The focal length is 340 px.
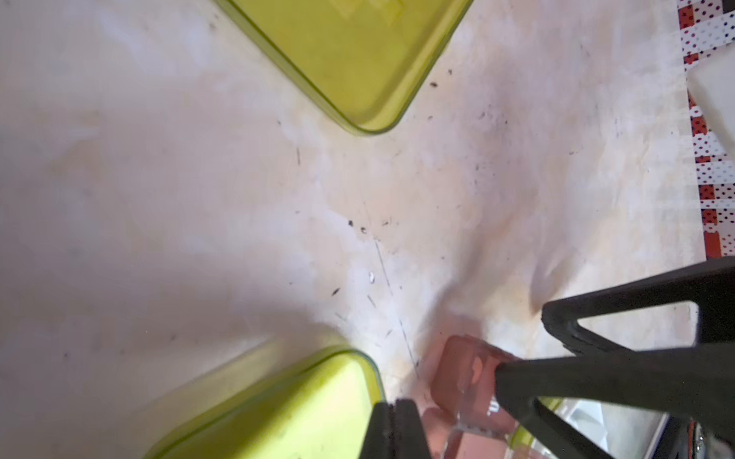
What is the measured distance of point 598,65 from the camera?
0.668 ft

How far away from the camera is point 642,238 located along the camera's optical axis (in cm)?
25.2

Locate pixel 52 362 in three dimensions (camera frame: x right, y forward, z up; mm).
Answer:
(-70, 80, -28)

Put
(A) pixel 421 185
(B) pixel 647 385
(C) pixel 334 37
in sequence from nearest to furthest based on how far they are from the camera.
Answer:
(B) pixel 647 385 → (C) pixel 334 37 → (A) pixel 421 185

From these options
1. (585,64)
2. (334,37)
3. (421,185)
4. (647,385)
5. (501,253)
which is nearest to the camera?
(647,385)

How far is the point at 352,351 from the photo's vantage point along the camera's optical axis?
0.118m

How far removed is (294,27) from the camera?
103 mm

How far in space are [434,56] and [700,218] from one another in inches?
14.80

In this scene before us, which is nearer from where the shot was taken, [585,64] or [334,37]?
[334,37]

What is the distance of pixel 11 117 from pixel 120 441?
0.073 m

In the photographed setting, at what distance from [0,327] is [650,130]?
0.359m

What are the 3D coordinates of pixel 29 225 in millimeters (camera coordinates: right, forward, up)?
(-72, 77, 1)

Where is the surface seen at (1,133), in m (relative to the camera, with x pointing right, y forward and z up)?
(-0.075, 0.075, 0.019)

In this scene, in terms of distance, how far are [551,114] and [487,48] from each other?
58 millimetres

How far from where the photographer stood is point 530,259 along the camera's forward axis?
0.571 feet

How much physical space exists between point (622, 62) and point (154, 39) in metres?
0.273

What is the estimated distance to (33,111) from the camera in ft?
0.252

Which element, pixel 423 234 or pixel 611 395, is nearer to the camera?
pixel 611 395

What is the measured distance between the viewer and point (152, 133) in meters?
0.087

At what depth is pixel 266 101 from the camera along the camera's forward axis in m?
0.101

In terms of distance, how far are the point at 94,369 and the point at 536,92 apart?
0.201 m

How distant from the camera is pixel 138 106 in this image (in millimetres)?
86

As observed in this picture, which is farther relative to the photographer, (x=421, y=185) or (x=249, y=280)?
(x=421, y=185)
